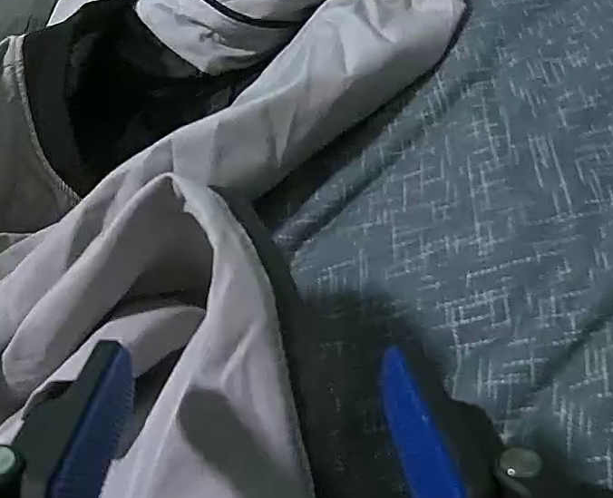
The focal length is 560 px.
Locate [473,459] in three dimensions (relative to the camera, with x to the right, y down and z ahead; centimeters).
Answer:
(2.7, 3.3, 8.2)

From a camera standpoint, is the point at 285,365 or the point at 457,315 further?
the point at 457,315

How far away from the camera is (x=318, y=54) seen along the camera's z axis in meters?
0.271

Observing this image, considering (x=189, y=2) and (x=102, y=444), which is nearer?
(x=102, y=444)

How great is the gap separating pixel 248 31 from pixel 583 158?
9.61 inches

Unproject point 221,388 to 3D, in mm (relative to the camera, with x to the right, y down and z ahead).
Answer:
(-20, 33, 130)

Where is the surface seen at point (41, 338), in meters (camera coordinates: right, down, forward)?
(-0.099, 0.035, 0.194)

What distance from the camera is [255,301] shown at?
5.36 inches

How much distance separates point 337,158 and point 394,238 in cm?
6.7

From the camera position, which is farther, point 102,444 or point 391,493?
point 391,493

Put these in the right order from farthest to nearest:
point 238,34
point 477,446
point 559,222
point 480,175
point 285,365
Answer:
point 238,34 → point 480,175 → point 559,222 → point 285,365 → point 477,446

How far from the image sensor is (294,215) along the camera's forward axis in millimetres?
276

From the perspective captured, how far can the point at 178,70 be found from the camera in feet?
1.211

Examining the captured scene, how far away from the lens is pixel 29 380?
0.652 feet

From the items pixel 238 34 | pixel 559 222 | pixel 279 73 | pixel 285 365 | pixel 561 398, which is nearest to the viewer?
pixel 285 365

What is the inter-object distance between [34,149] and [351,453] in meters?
0.245

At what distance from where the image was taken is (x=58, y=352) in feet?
0.639

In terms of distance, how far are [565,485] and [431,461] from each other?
0.078 feet

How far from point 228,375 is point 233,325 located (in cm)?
1.2

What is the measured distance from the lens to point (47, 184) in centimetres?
30.7

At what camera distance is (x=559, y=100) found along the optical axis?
0.227 metres

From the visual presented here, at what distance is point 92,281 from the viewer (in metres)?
0.183

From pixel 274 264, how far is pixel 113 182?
12.3 centimetres
